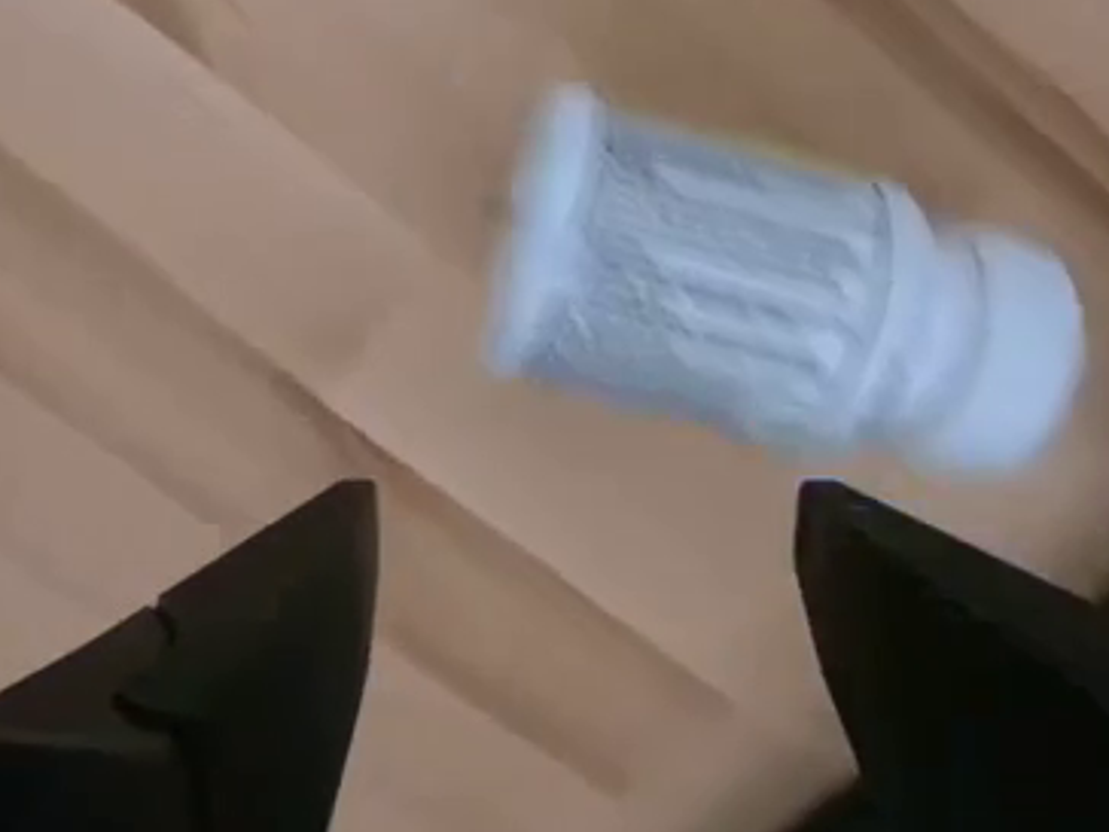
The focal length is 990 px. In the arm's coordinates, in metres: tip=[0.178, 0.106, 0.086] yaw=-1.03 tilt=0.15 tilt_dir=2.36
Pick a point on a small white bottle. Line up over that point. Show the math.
Small white bottle: pixel (738, 291)
Spot straight below the gripper: (617, 347)
Error right in the picture ≈ 0.018 m
Error up in the picture ≈ 0.008 m
Picture right, in the arm's axes = (cos(yaw), sin(yaw)) = (cos(-1.03), sin(-1.03)) = (0.515, -0.857)
Picture up, in the arm's axes = (-sin(yaw), cos(yaw)) = (0.857, 0.515)
Move = error right × picture right + error up × picture up = 0.018 × (0.515, -0.857) + 0.008 × (0.857, 0.515) = (0.016, -0.011) m
Goal = tip + move = (0.178, 0.106) + (0.016, -0.011) = (0.194, 0.095) m
Distance to move = √(0.016² + (-0.011)²) = 0.019 m
Already lined up (within 0.02 m)? 0.019 < 0.02, so yes
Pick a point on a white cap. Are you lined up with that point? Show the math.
White cap: pixel (1003, 416)
Spot straight below the gripper: (617, 347)
Error right in the picture ≈ 0.063 m
Error up in the picture ≈ -0.013 m
Picture right, in the arm's axes = (cos(yaw), sin(yaw)) = (cos(-1.03), sin(-1.03)) = (0.515, -0.857)
Picture up, in the arm's axes = (-sin(yaw), cos(yaw)) = (0.857, 0.515)
Move = error right × picture right + error up × picture up = 0.063 × (0.515, -0.857) + (-0.013) × (0.857, 0.515) = (0.021, -0.061) m
Goal = tip + move = (0.178, 0.106) + (0.021, -0.061) = (0.199, 0.045) m
Distance to move = √(0.021² + (-0.061)²) = 0.065 m
Lined up (within 0.02 m)? 0.065 ≥ 0.02, so no
